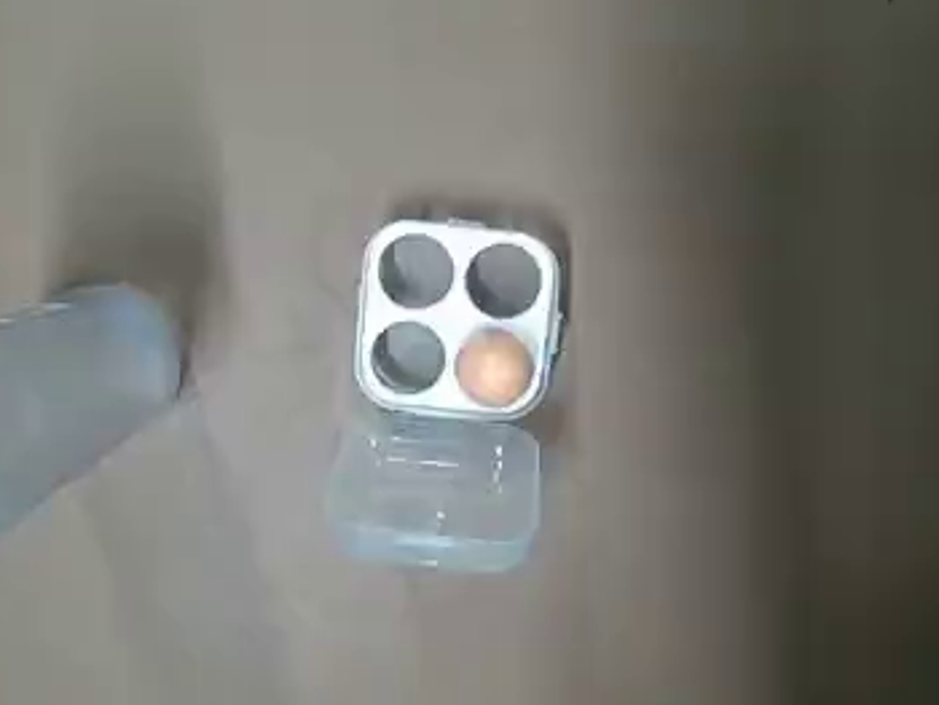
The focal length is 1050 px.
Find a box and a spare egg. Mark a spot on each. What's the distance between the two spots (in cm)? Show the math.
Box: at (460, 245), depth ≈ 55.1 cm
Spare egg: at (497, 363), depth ≈ 54.8 cm
Offset across the image ≈ 6.6 cm
Depth offset = 55.1 − 54.8 = 0.3 cm
Straight-line distance = √(offset across the image² + depth offset²) = √(6.6² + 0.3²) = 6.6 cm
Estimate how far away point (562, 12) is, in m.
0.55
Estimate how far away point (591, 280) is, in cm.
58.1
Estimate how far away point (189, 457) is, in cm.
61.8
